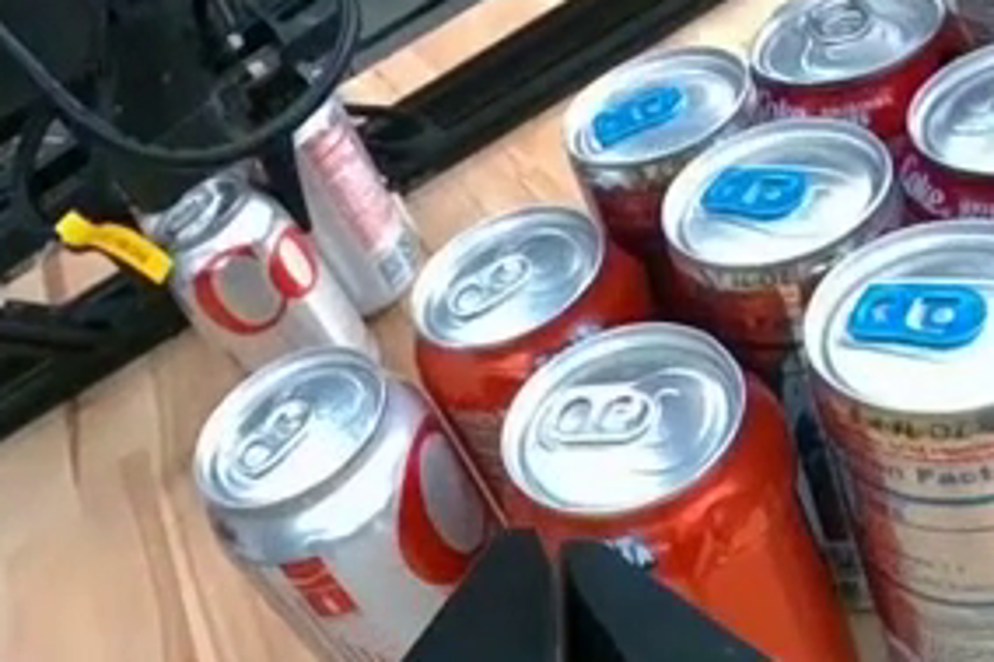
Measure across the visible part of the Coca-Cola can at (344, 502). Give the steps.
Actual size: about 6.0 cm
Edges: (258, 583), (434, 418)
Size in the image = sqrt((434 - 258)^2 + (583 - 418)^2) = 241 px
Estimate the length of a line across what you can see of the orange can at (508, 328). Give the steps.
Actual size: about 6.4 cm
Edges: (444, 412), (594, 218)
Size in the image = sqrt((594 - 444)^2 + (412 - 218)^2) = 245 px
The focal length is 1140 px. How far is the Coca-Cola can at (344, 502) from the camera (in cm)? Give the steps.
Distance = focal length * actual size / size in the image = 1140 * 6.0 / 241 = 28.4 cm
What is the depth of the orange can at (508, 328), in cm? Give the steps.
Distance = focal length * actual size / size in the image = 1140 * 6.4 / 245 = 29.8 cm
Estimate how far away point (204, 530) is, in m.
0.539
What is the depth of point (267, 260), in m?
0.476
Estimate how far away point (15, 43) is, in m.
0.341
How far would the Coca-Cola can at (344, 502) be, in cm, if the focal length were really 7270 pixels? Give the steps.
Distance = focal length * actual size / size in the image = 7270 * 6.0 / 241 = 181.0 cm
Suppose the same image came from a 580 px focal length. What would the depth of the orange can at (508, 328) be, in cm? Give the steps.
Distance = focal length * actual size / size in the image = 580 * 6.4 / 245 = 15.2 cm
